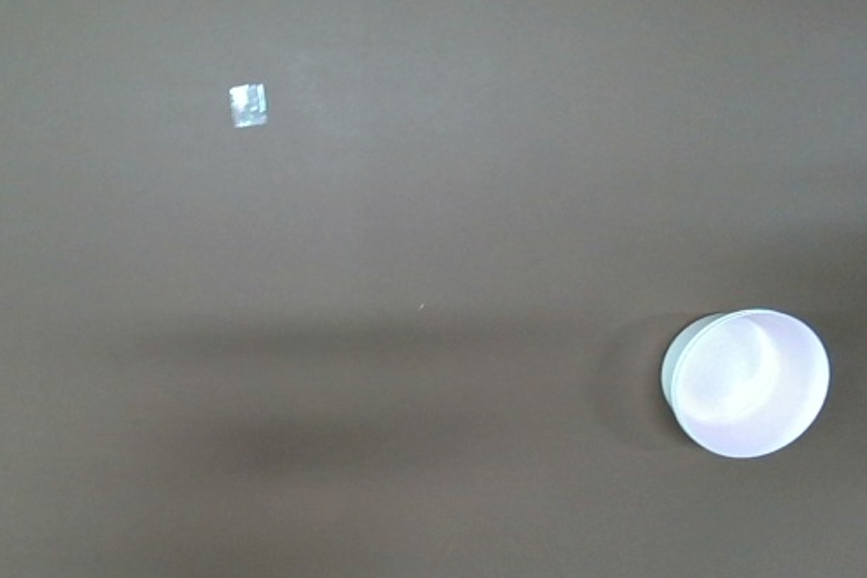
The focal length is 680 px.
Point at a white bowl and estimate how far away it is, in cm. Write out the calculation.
Location: (743, 375)
Endpoints: (746, 310), (746, 456)
Size in pixels = 456 − 310 = 146 px
Physical size ≈ 11.6 cm
Distance = focal length × physical size ÷ size in pixels = 680 × 11.6 ÷ 146 = 54.0 cm
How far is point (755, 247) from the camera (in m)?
0.539
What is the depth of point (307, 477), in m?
0.585
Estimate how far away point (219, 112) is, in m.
0.515
